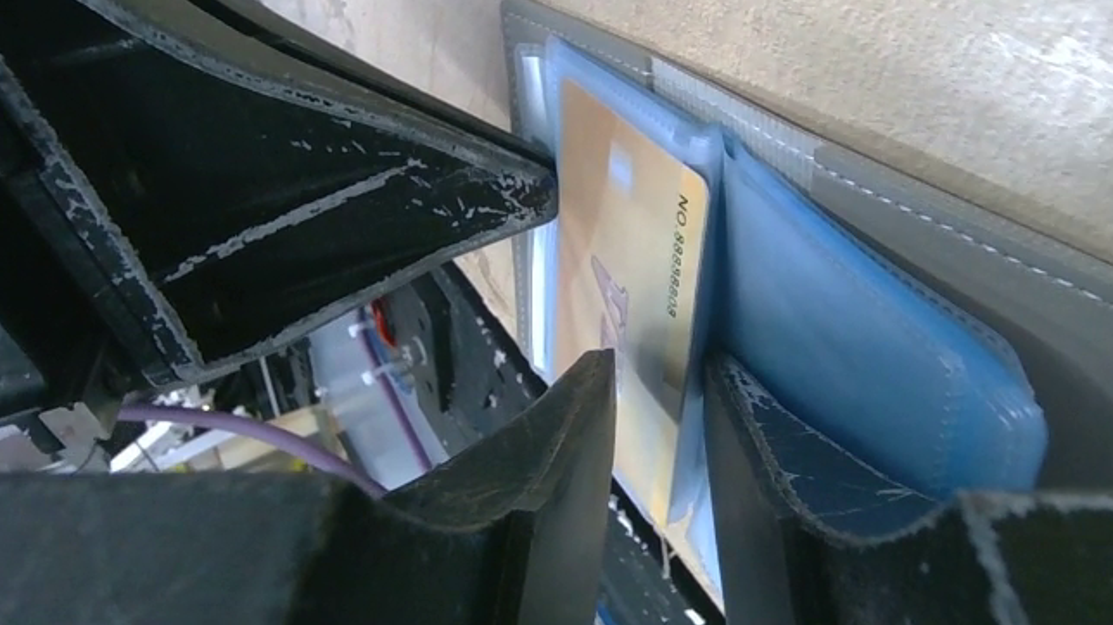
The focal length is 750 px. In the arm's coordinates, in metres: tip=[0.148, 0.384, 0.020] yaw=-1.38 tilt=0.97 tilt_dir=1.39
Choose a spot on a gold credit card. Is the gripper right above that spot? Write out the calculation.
Gold credit card: at (635, 195)
Where the gripper would land: (660, 373)
Error right in the picture ≈ -0.012 m
Error up in the picture ≈ 0.034 m
Picture right, in the arm's axes = (cos(yaw), sin(yaw)) = (cos(-1.38), sin(-1.38)) = (0.190, -0.982)
Picture up, in the arm's axes = (-sin(yaw), cos(yaw)) = (0.982, 0.190)
Move = error right × picture right + error up × picture up = -0.012 × (0.190, -0.982) + 0.034 × (0.982, 0.190) = (0.031, 0.018) m
Goal = tip + move = (0.148, 0.384) + (0.031, 0.018) = (0.179, 0.402) m
Length of the move = √(0.031² + 0.018²) = 0.036 m
Lined up (within 0.02 m)? 0.036 ≥ 0.02, so no
